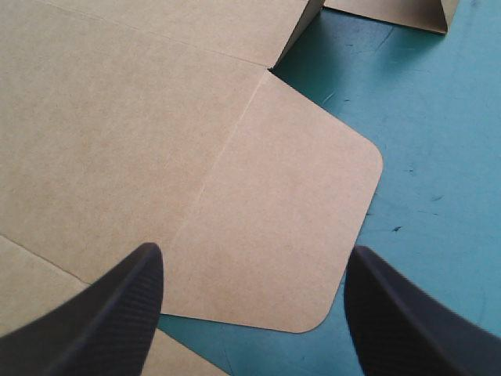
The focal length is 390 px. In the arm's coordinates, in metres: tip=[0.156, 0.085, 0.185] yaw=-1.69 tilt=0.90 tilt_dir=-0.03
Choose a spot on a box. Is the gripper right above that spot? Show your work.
Box: at (118, 117)
Where the gripper would land: (272, 326)
Offset right in the picture ≈ -0.112 m
Offset up in the picture ≈ 0.147 m
Picture right, in the arm's axes = (cos(yaw), sin(yaw)) = (cos(-1.69), sin(-1.69)) = (-0.119, -0.993)
Picture up, in the arm's axes = (-sin(yaw), cos(yaw)) = (0.993, -0.119)
Move = offset right · picture right + offset up · picture up = -0.112 · (-0.119, -0.993) + 0.147 · (0.993, -0.119) = (0.159, 0.094) m
Target = tip + move = (0.156, 0.085) + (0.159, 0.094) = (0.315, 0.179) m
Distance to move = √(0.159² + 0.094²) = 0.185 m
Lined up (within 0.02 m)? 0.185 ≥ 0.02, so no
